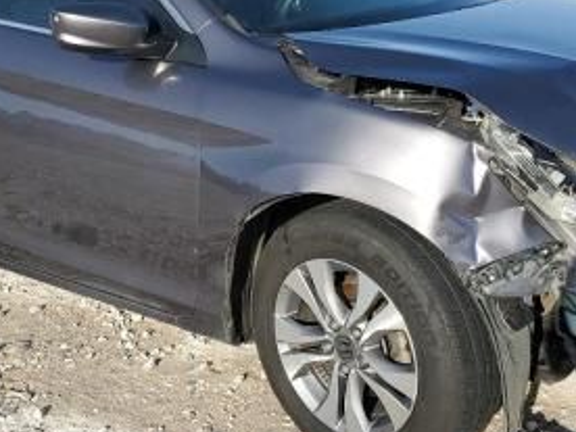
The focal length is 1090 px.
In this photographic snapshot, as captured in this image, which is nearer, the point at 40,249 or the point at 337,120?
the point at 337,120

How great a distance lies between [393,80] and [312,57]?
28 centimetres

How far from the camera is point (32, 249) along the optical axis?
12.3ft

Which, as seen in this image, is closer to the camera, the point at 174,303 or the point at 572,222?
the point at 572,222

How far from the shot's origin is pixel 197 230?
129 inches

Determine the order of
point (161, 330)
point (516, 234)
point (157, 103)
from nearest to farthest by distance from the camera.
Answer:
1. point (516, 234)
2. point (157, 103)
3. point (161, 330)

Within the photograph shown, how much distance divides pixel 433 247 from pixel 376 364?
0.40 metres

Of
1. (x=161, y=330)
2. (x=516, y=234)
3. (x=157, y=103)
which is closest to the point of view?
(x=516, y=234)

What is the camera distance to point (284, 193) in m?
3.04

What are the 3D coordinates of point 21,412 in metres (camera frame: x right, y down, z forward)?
(-0.87, 0.64, 3.59)

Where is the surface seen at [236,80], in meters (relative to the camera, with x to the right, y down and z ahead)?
(-0.15, -0.40, 3.16)

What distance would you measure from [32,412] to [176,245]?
78 cm

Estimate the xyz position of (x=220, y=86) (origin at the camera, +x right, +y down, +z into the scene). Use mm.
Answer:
(-199, -379, 3184)

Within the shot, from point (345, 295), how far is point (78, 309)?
1563 mm

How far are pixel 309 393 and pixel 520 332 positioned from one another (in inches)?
28.2

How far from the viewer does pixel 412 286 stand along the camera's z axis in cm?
288

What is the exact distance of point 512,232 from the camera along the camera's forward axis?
2.74m

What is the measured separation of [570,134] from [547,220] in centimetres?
23

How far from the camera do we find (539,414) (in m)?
3.37

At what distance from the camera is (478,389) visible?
2903mm

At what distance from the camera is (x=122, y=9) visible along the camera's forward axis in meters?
3.22

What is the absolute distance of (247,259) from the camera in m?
3.30

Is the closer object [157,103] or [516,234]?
[516,234]
